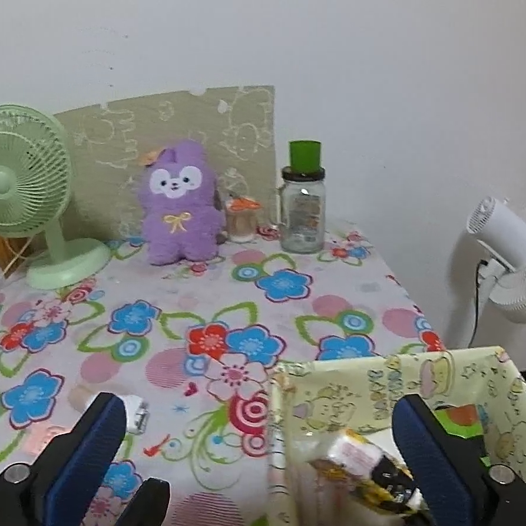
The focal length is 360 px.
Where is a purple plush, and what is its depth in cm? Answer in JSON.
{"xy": [180, 205], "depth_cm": 57.3}
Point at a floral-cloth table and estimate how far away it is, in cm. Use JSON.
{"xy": [202, 302], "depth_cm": 50.0}
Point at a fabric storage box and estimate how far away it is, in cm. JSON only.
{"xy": [385, 384], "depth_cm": 25.7}
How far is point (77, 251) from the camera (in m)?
0.623
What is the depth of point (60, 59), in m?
0.499
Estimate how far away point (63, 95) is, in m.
0.540
